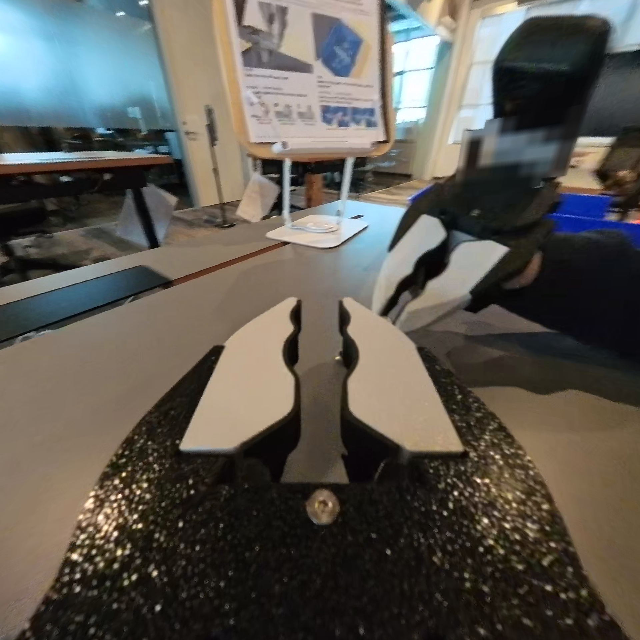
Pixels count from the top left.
1. How far is pixel [50, 19] beyond the grey worktop @ [103, 363] as seen from the camera?
2.03 metres
2. Pixel [186, 19] is how far from the grey worktop @ [103, 363]?
4.49 metres
3. Estimate the distance from the camera to pixel [98, 279].
0.40 metres
